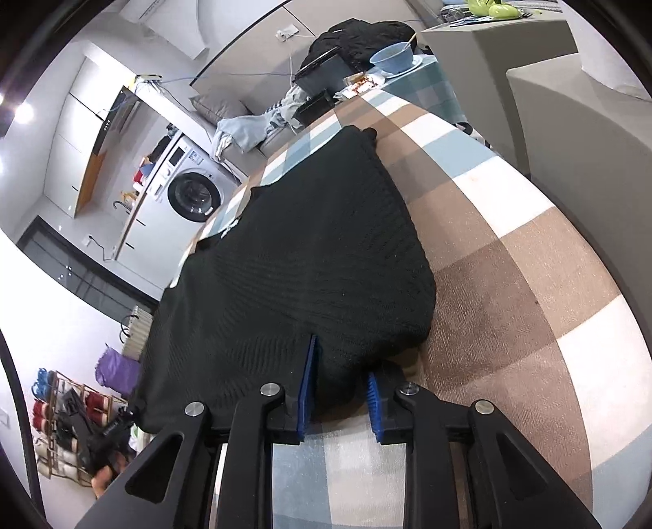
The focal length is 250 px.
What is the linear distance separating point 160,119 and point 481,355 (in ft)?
10.497

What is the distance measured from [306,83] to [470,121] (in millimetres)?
796

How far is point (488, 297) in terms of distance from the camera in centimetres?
11.0

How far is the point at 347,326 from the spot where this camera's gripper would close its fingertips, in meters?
0.018

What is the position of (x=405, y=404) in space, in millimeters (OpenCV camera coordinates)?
(24, 43, 76)

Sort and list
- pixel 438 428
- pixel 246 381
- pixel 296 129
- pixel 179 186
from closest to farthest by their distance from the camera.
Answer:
pixel 438 428 → pixel 246 381 → pixel 296 129 → pixel 179 186

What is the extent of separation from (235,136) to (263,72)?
107.1 cm

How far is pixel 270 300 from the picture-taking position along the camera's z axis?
194 millimetres

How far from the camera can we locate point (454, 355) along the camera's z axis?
4.26 inches

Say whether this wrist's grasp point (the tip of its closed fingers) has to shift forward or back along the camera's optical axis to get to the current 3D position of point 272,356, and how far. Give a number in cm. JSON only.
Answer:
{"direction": "forward", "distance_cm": 3.3}

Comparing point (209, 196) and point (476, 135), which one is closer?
point (476, 135)

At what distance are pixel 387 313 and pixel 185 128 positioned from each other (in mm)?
2202

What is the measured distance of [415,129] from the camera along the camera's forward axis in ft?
0.756

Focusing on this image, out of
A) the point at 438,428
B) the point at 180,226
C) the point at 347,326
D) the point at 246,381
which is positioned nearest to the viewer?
the point at 438,428

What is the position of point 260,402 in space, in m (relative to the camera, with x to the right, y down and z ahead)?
(-0.026, 0.042, 0.075)

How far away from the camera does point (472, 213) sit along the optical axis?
0.139 m

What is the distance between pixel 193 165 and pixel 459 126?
193.3cm

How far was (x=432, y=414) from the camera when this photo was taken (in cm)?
6.7

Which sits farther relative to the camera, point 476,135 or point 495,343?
point 476,135

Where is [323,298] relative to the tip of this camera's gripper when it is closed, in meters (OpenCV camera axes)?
(-0.008, -0.027, 0.010)

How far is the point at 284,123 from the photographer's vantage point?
54.92 inches

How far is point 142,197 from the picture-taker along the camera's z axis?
6.047 feet

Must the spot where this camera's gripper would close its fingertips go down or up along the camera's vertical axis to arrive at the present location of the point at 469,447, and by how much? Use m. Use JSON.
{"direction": "down", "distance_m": 0.020}

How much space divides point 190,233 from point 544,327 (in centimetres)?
270.9

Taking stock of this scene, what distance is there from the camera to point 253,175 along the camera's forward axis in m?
0.556

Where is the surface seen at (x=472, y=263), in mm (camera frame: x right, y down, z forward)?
(77, -9, 124)

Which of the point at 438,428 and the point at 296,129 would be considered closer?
the point at 438,428
